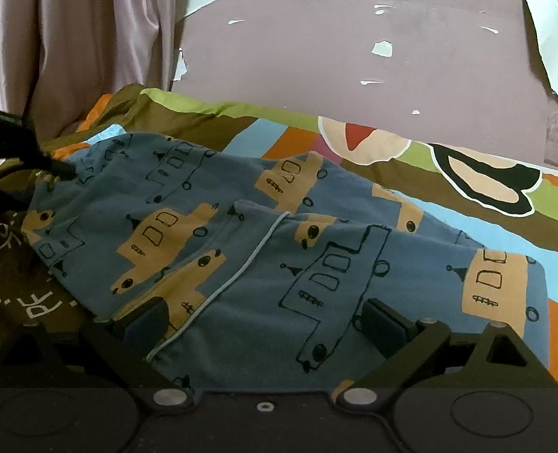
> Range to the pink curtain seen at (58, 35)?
13.8 inches.
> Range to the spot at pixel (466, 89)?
14.1 inches.
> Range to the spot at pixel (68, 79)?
16.7 inches.
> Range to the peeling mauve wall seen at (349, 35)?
14.9 inches.
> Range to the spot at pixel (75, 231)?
8.6 inches.
